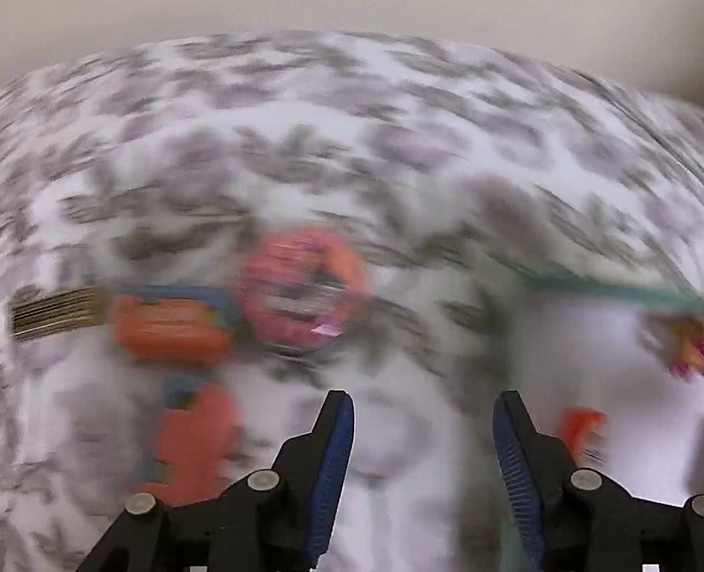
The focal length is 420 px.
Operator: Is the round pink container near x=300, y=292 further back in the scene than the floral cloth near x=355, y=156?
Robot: no
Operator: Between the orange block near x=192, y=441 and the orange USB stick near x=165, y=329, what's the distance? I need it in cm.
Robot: 5.8 cm or so.
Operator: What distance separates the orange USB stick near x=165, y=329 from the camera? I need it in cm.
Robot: 20.0 cm.
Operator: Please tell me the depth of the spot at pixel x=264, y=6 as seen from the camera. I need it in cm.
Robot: It's about 34.5 cm away.
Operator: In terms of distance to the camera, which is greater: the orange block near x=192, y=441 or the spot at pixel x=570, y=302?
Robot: The spot at pixel x=570, y=302, I'd say.
